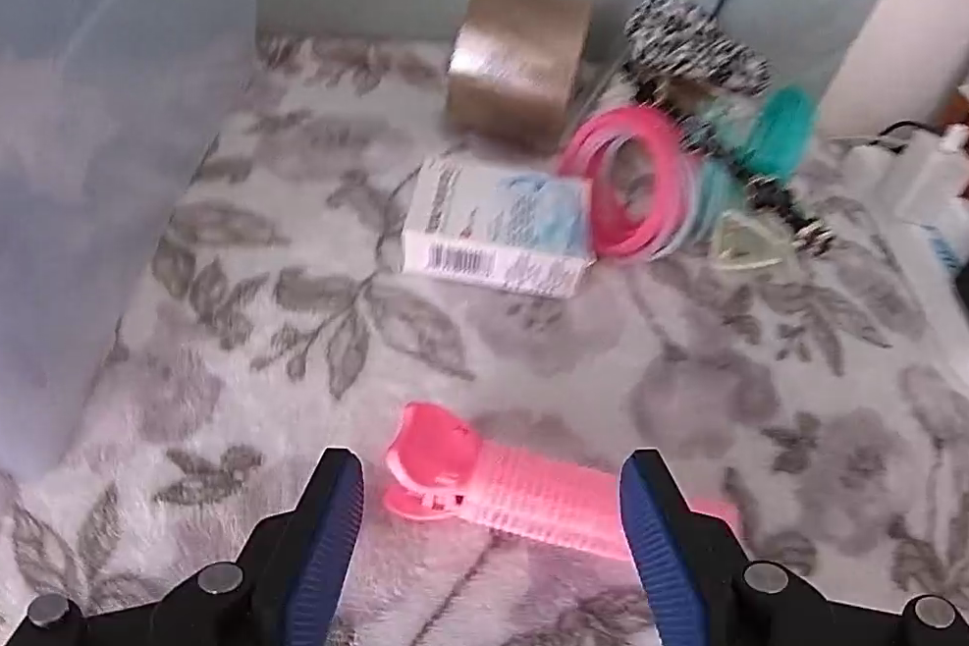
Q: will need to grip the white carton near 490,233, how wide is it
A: 7.8 cm
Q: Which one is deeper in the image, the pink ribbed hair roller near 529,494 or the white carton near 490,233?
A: The white carton
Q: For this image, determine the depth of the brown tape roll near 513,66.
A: 28.0 cm
